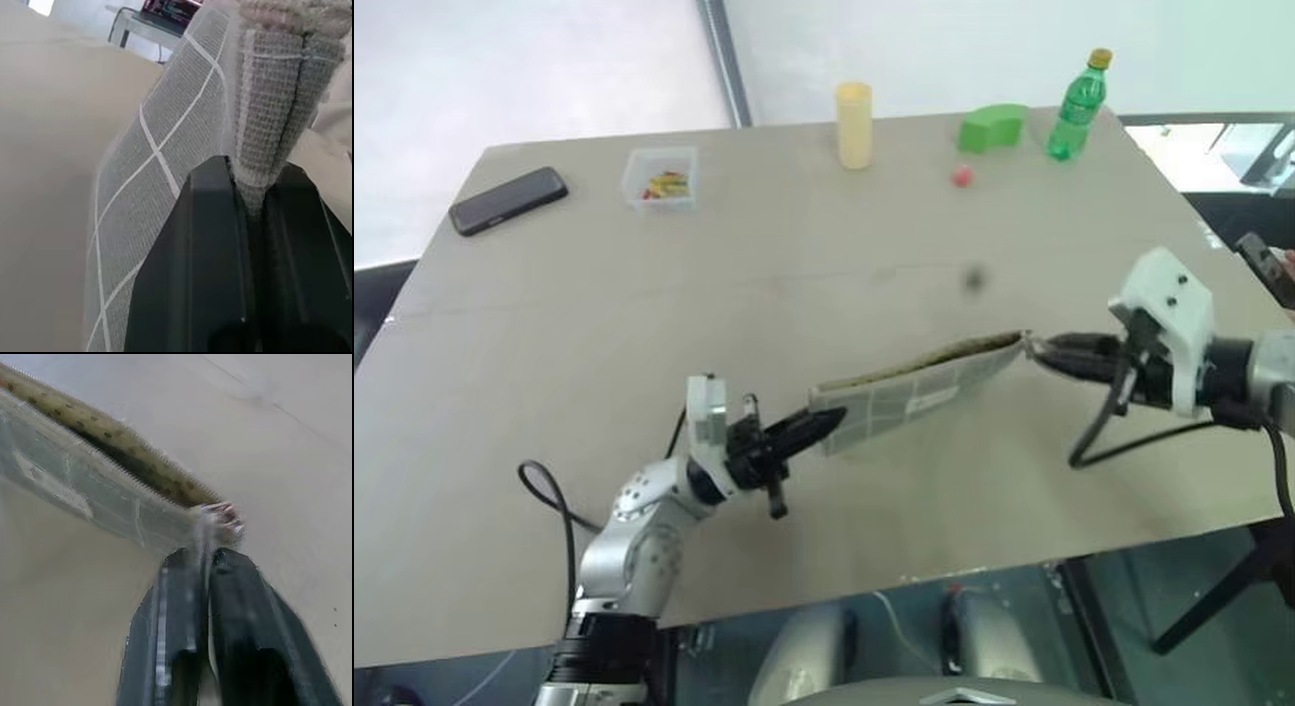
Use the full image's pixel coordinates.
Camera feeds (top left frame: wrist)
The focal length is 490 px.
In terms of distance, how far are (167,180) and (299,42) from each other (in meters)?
0.09

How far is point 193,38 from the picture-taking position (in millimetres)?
190

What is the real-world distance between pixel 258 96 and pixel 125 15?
143.5 cm

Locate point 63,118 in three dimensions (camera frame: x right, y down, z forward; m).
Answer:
(-0.082, -0.042, 0.352)

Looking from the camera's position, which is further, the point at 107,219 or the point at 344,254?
the point at 107,219

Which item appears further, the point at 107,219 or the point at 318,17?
the point at 107,219

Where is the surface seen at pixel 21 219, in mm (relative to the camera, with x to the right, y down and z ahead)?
(-69, 19, 220)

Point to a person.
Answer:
(341, 83)

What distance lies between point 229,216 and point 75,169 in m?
0.23

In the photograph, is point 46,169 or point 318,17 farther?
point 46,169

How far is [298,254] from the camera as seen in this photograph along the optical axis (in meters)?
0.07

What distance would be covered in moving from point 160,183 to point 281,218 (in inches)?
3.57

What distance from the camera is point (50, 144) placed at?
0.999 ft

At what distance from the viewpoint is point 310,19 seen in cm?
6.6

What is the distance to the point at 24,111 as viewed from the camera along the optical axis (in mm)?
339

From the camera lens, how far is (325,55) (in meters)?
0.07

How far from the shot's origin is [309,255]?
66mm

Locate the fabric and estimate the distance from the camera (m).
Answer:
(171, 157), 0.159 m

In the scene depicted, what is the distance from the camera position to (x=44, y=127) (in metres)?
0.33
